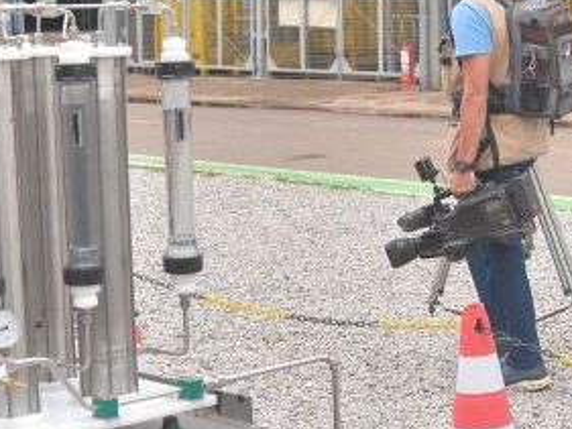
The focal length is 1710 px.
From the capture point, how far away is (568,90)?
283 inches

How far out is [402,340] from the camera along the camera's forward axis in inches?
317

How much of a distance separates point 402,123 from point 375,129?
2.90ft

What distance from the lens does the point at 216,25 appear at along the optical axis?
96.9 feet

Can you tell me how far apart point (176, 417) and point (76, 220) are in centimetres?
48

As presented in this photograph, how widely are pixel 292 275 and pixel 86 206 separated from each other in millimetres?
6551

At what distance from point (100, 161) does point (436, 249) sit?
355 cm

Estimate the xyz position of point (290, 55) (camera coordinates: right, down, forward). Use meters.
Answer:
(0.08, -2.61, 28.21)

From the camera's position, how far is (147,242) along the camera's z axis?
11.6 meters

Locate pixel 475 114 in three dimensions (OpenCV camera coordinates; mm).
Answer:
(782, -412, 7036)

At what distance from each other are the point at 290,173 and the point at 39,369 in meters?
11.6

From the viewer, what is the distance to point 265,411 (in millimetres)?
6731

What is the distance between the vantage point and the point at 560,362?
293 inches

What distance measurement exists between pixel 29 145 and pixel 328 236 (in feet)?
26.1

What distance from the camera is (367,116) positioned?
22690mm

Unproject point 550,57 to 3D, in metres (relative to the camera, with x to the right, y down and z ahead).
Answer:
(1.10, -0.65, 7.05)

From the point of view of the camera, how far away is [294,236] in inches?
451

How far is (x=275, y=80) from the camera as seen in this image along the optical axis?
28.4 m
